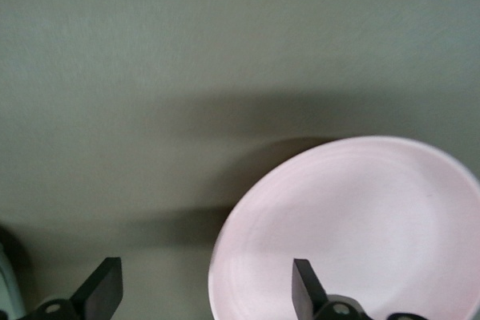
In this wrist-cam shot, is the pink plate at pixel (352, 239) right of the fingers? yes
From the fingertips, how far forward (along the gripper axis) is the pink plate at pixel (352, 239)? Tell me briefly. About 63 millimetres along the axis.
